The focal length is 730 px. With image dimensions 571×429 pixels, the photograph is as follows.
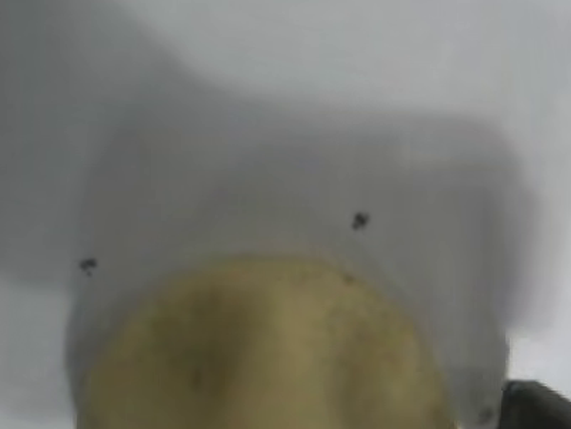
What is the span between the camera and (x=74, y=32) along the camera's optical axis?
119 mm

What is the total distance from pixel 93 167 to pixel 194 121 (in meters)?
0.019

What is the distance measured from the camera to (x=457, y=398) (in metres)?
0.135

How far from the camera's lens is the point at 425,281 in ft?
0.430

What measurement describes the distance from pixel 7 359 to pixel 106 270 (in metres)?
0.025

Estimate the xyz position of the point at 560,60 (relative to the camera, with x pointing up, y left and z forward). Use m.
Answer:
(0.025, -0.045, 0.126)

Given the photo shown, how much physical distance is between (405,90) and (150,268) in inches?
2.09

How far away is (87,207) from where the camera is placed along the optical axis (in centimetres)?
12.5

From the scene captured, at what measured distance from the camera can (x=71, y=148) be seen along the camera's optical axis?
4.83 inches

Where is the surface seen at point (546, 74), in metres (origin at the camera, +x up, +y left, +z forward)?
(0.023, -0.043, 0.126)

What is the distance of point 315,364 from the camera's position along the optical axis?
4.32 inches

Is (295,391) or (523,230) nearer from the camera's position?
(295,391)

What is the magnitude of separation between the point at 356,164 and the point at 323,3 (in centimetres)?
2.7

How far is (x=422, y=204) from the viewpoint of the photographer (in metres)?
0.128

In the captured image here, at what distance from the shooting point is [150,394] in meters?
0.108

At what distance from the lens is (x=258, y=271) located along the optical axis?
118mm

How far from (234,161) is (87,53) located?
30 mm

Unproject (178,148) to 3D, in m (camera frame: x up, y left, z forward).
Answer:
(0.011, 0.018, 0.124)

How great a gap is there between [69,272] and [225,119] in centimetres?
3.9
